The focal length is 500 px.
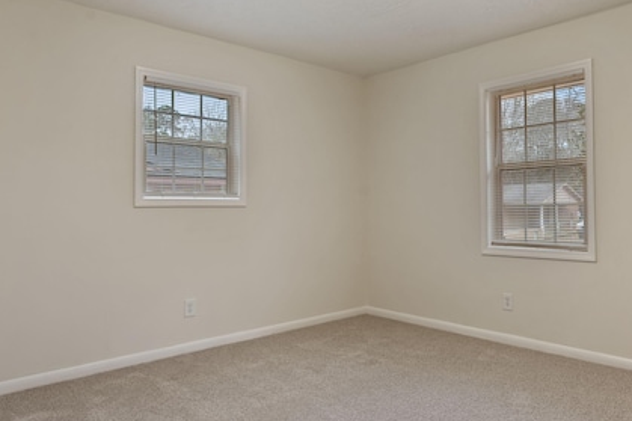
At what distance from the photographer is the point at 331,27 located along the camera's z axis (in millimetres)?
3850

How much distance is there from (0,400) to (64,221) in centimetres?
111

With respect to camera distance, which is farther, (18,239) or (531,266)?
(531,266)

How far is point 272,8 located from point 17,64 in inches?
64.8

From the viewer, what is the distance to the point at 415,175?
474 centimetres

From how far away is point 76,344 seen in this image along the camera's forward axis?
11.4 ft

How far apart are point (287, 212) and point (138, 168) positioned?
1415mm

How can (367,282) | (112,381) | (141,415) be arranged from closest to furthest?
1. (141,415)
2. (112,381)
3. (367,282)

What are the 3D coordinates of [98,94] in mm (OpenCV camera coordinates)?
(-1492, -806, 3576)

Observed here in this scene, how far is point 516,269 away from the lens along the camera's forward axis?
3.94 metres

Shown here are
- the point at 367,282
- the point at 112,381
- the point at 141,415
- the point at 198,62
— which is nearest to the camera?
the point at 141,415

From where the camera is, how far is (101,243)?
3.59 meters

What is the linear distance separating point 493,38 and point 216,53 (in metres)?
2.28

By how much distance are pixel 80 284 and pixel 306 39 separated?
251cm

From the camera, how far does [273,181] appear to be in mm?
4556

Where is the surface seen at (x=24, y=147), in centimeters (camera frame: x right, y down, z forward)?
(-182, -40, 328)

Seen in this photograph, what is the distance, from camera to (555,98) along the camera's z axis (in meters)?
3.76

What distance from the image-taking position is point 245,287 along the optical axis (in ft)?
14.3

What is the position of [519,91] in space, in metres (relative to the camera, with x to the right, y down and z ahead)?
(1.67, -0.97, 3.99)

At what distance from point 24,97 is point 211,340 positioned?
218cm

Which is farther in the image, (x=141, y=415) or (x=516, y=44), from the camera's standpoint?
(x=516, y=44)

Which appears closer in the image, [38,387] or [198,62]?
[38,387]

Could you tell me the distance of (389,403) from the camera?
9.39ft
